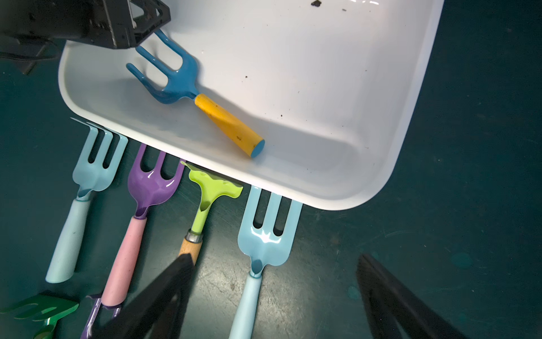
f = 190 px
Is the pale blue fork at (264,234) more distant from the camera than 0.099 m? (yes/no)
Yes.
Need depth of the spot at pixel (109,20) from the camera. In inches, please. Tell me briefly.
In camera coordinates, the spot at pixel (109,20) has a depth of 6.2 in.
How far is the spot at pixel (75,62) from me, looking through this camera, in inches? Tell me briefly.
The spot at pixel (75,62) has a depth from the camera of 8.1 in.
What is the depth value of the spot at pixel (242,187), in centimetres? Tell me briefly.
The spot at pixel (242,187) lies at roughly 24.0 cm from the camera.
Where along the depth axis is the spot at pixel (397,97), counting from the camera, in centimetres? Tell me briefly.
Measured from the camera, the spot at pixel (397,97) is 17.0 cm away.
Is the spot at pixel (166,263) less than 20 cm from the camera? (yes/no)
No.
